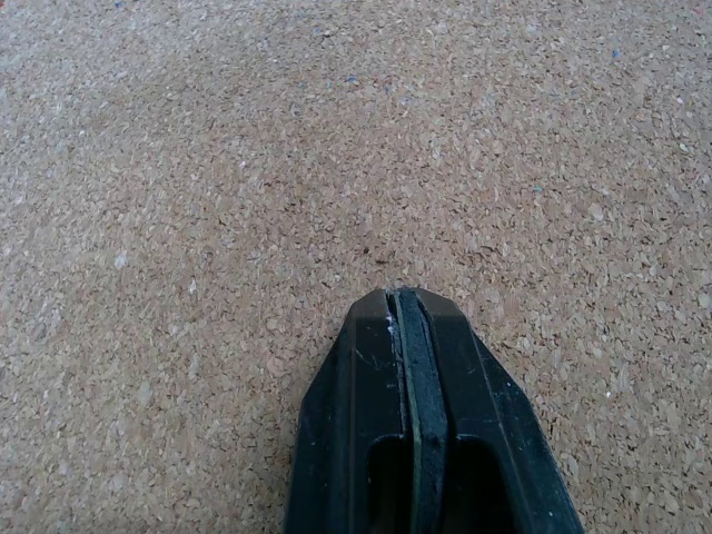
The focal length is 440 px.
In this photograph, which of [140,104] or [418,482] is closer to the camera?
[418,482]

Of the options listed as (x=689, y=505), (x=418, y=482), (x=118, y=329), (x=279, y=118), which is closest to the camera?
(x=418, y=482)

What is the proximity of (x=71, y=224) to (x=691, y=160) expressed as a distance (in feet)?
0.559

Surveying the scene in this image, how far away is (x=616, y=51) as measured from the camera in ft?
0.417

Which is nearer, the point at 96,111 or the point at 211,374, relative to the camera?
the point at 211,374

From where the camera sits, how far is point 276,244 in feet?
0.378

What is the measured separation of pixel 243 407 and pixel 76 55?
0.143m

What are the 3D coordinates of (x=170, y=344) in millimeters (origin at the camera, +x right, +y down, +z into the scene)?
(-46, 19, 108)

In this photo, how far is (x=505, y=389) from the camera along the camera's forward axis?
0.067 metres

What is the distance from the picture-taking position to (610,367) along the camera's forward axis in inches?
3.71

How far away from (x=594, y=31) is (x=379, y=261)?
99mm

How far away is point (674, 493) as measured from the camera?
0.084 meters

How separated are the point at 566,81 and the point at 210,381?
4.99 inches

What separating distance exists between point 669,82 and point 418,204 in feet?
0.262

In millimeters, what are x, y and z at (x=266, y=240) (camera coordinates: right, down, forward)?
(-24, -7, 116)

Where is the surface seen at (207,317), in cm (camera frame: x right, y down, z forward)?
(-3.7, 1.2, 10.9)

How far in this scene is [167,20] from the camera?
156 mm

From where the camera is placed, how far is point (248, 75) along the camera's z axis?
0.140 meters

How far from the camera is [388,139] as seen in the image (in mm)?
124

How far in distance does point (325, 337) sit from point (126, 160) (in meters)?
0.085

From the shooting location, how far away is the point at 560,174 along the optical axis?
0.374 ft

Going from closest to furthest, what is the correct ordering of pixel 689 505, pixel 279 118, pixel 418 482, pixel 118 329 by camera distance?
pixel 418 482
pixel 689 505
pixel 118 329
pixel 279 118

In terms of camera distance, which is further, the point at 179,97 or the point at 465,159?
the point at 179,97
